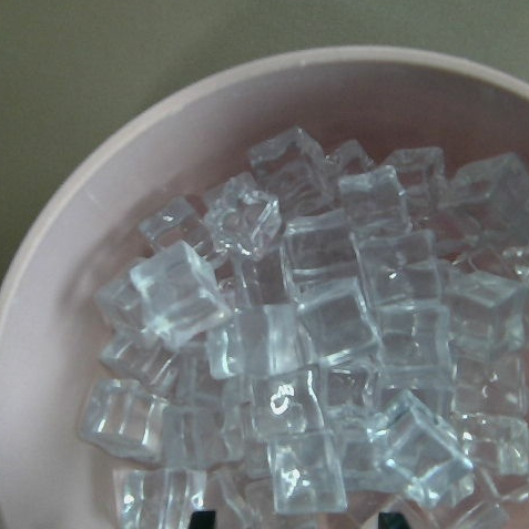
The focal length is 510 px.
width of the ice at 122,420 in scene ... 2.8 centimeters
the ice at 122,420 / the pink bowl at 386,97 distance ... 14.0 centimeters
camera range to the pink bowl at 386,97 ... 14.5 centimeters
